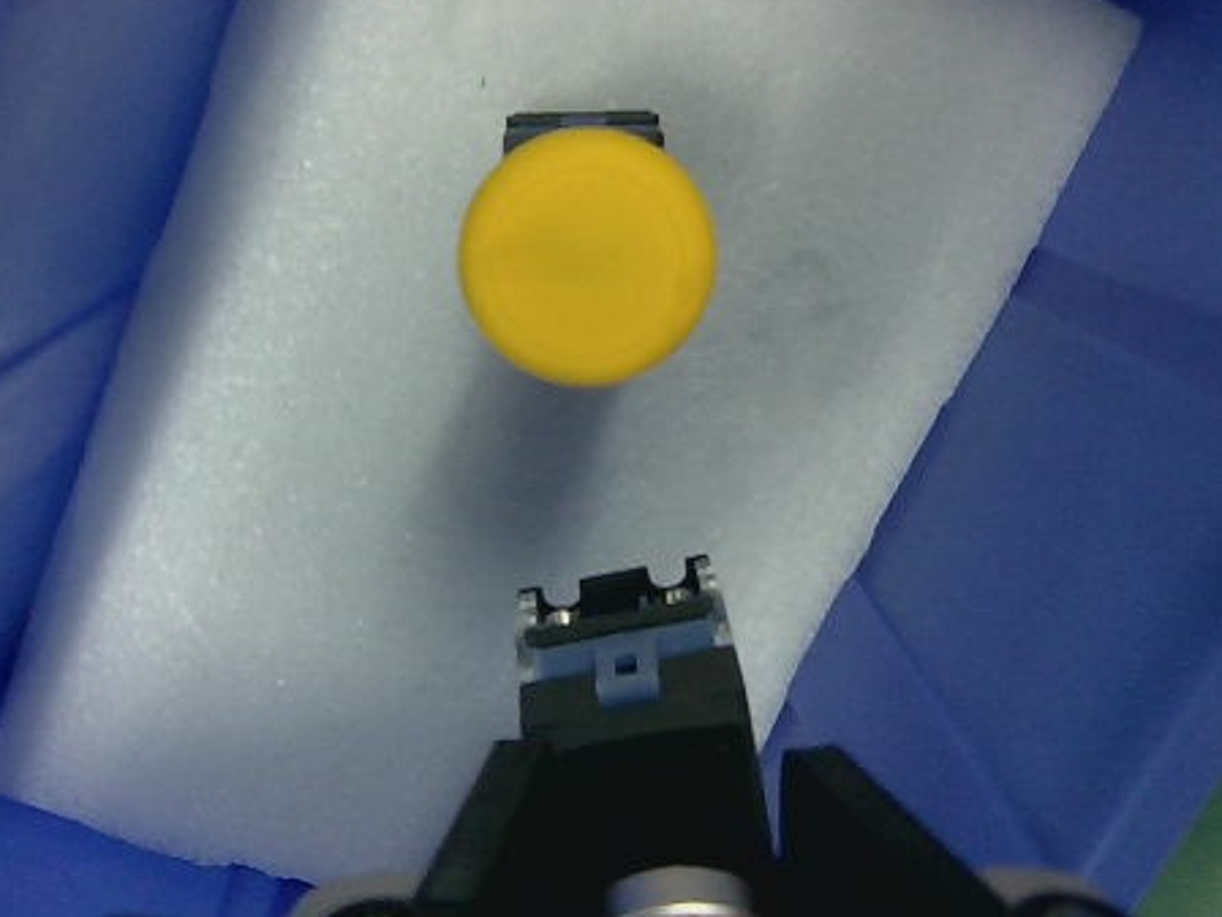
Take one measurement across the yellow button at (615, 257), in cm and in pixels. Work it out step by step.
Actual size: about 3.7 cm
Opposite edges: (461, 257), (714, 257)
Apparent size = 714 - 461 = 253 px
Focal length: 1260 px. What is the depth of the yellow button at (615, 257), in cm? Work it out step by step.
Depth = focal length * actual size / apparent size = 1260 * 3.7 / 253 = 18.4 cm
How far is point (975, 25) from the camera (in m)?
0.253
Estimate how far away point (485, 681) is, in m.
0.283
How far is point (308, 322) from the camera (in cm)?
25.9
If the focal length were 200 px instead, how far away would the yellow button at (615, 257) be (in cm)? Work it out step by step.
Depth = focal length * actual size / apparent size = 200 * 3.7 / 253 = 2.9 cm
